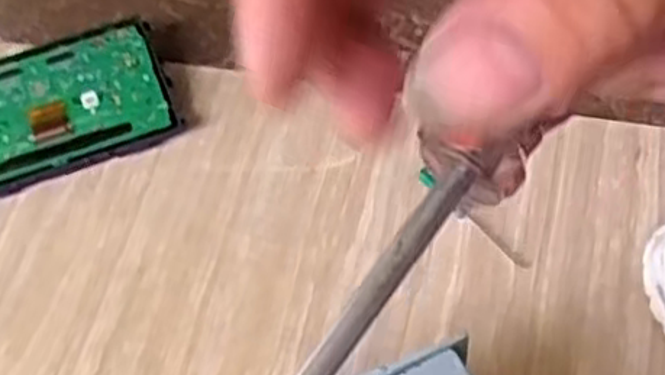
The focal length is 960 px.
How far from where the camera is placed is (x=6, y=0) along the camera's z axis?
860 mm

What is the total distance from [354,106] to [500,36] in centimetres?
4.0

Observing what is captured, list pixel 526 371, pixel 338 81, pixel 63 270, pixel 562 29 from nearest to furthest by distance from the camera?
pixel 562 29 < pixel 338 81 < pixel 526 371 < pixel 63 270

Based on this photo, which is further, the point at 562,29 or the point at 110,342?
the point at 110,342

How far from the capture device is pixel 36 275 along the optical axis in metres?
0.72

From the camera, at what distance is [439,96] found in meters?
0.15

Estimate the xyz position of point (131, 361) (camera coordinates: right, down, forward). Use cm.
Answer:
(-14.2, 12.3, 68.4)

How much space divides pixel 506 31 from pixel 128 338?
0.58 meters

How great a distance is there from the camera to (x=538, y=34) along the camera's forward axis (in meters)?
0.15

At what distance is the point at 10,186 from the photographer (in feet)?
2.47

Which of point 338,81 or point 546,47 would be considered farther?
point 338,81

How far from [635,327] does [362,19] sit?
551mm

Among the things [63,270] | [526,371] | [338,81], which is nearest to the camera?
[338,81]

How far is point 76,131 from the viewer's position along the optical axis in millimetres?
761

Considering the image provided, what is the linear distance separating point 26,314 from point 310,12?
0.59 metres

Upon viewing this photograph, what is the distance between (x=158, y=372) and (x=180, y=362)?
0.054ft

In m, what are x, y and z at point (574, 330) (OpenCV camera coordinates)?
(0.170, 0.101, 0.669)

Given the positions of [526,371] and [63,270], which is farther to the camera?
[63,270]

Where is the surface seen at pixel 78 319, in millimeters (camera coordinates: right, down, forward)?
(-182, 95, 697)

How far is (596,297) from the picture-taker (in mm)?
680

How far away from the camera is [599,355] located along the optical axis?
66.6 cm

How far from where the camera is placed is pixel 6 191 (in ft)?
2.47

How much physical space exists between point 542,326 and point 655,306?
0.257 ft
